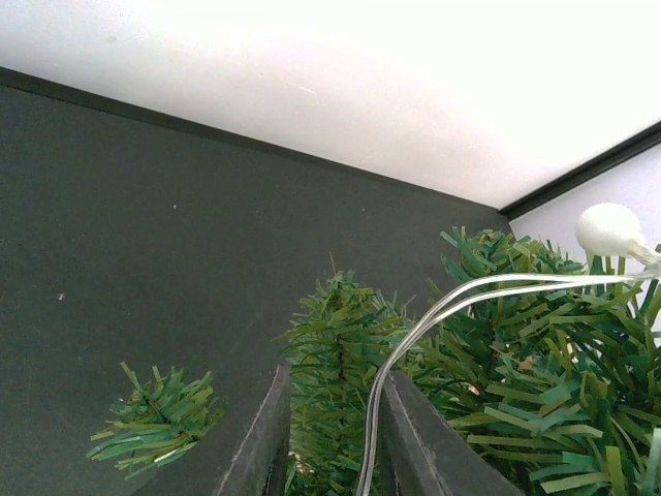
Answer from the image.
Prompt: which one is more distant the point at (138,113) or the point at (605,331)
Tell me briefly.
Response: Farther: the point at (138,113)

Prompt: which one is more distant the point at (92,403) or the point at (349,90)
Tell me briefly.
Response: Farther: the point at (349,90)

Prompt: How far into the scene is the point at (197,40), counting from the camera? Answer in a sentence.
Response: The point at (197,40) sits about 38.8 centimetres away.

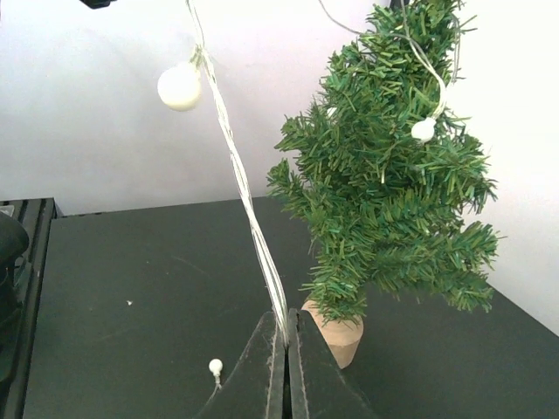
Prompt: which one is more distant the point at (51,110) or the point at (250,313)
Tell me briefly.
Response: Farther: the point at (51,110)

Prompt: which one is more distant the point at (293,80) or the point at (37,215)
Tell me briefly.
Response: Farther: the point at (293,80)

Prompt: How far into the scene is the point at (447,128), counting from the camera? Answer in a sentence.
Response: The point at (447,128) sits about 26.4 centimetres away.

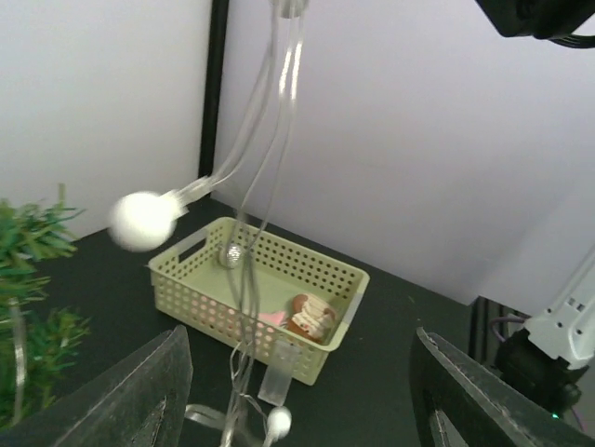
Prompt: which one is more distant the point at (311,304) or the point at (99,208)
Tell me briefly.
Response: Farther: the point at (99,208)

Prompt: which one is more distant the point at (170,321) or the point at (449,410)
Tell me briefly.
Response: Farther: the point at (170,321)

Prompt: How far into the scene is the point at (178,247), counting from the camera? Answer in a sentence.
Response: The point at (178,247) sits about 58.1 centimetres away.

